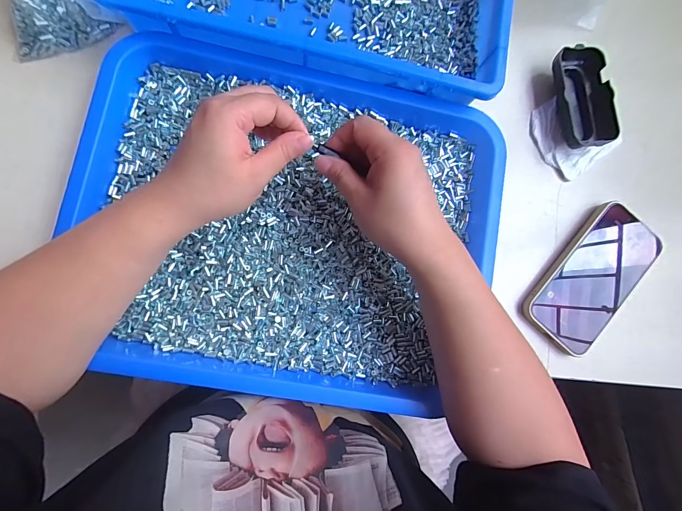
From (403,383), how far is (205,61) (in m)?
0.367

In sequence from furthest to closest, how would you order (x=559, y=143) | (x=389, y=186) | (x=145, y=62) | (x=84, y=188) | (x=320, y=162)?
(x=559, y=143)
(x=145, y=62)
(x=84, y=188)
(x=320, y=162)
(x=389, y=186)

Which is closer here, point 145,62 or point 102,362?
point 102,362

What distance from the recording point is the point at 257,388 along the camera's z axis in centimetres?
30.5

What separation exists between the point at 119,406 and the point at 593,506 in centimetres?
52.8

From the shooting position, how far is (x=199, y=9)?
340mm

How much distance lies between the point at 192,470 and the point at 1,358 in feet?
0.453

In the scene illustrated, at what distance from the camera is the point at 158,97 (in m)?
0.325

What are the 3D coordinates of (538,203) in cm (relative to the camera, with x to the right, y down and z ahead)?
(22.2, -5.9, 37.7)

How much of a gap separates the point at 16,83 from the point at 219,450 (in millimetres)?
383

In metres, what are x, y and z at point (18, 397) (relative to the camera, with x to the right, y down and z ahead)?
(-0.214, 0.094, 0.223)

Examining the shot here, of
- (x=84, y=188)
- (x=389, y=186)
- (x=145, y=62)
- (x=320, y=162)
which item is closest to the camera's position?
(x=389, y=186)

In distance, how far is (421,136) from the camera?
35.3 cm

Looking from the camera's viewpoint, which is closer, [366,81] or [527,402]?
[527,402]

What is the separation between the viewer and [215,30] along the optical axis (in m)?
0.329

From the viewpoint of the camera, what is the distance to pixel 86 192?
0.288 meters

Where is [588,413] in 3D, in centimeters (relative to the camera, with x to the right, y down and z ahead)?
(69.0, 44.0, 93.6)

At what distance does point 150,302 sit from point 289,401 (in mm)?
155

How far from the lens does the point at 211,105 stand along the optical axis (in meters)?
0.211

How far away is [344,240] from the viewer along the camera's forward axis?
32.3cm

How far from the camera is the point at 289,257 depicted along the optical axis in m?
0.305

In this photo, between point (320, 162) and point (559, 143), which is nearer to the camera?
point (320, 162)

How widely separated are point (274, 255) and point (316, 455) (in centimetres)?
16.7
